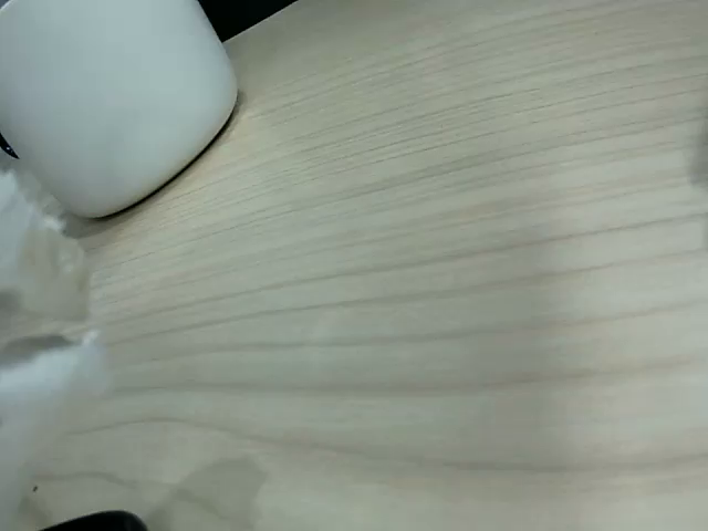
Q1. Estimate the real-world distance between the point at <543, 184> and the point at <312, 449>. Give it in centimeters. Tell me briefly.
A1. The distance from the point at <543, 184> to the point at <312, 449> is 6.1 cm.

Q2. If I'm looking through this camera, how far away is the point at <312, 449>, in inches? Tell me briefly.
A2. The point at <312, 449> lies at roughly 3.8 in from the camera.

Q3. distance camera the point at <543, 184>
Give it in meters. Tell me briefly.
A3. From the lens, the point at <543, 184> is about 0.115 m away.

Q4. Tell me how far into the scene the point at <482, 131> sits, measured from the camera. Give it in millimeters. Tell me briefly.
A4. The point at <482, 131> has a depth from the camera of 136 mm.

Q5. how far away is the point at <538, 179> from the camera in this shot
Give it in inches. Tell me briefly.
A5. The camera sees the point at <538, 179> at a depth of 4.6 in.

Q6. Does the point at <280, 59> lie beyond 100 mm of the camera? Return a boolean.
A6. true

